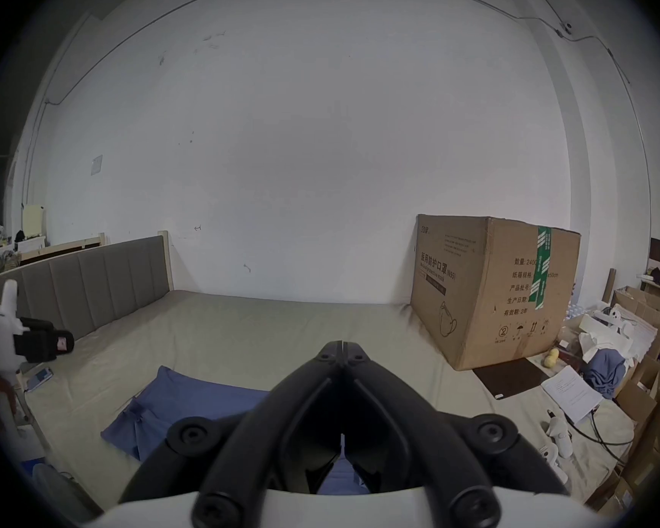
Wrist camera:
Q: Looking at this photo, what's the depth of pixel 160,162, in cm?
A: The distance from the camera to pixel 160,162 is 105.5 centimetres.
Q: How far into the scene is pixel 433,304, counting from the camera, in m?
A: Measured from the camera, pixel 433,304 is 0.840 metres away.
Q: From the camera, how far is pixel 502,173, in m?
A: From the viewpoint of this photo, pixel 502,173 is 0.977 metres away.
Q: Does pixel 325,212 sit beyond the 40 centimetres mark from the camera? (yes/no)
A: Yes.
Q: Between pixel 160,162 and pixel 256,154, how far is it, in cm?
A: As the crow flies, pixel 256,154 to pixel 160,162 is 74.3 centimetres.
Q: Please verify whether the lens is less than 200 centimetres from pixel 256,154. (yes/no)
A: Yes.
